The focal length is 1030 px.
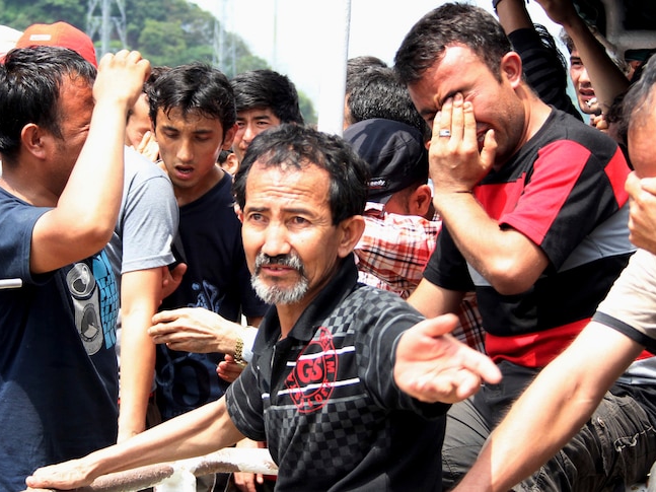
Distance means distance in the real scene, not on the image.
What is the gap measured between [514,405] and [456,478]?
0.46 m

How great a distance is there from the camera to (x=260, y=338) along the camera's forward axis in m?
2.63

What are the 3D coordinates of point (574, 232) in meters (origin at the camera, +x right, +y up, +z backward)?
(0.67, 0.04, -2.77)

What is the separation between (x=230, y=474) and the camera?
351 centimetres

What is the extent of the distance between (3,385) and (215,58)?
2381 inches

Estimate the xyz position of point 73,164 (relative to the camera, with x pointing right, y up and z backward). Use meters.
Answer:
(-0.77, 0.24, -3.11)

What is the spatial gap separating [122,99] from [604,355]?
5.15 feet

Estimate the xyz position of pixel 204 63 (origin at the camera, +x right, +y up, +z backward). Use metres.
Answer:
(-0.53, 0.78, -4.38)

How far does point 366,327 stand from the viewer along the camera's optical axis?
7.37 feet

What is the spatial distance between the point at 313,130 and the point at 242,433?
2.65 feet

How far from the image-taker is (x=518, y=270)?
2694 mm

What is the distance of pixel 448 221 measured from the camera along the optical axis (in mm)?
2848

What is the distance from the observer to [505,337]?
2930 millimetres

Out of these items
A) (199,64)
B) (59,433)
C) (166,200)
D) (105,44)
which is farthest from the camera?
(105,44)

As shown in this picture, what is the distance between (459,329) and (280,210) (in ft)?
3.64

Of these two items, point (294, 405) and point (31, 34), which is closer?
point (294, 405)

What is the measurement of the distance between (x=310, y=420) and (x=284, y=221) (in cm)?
48

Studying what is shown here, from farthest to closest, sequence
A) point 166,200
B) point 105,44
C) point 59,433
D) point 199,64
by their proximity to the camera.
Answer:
point 105,44 → point 199,64 → point 166,200 → point 59,433

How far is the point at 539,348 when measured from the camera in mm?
2872

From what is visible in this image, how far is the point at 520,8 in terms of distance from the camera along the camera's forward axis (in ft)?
12.7

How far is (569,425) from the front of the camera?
2.39m

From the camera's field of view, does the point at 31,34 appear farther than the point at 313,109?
No
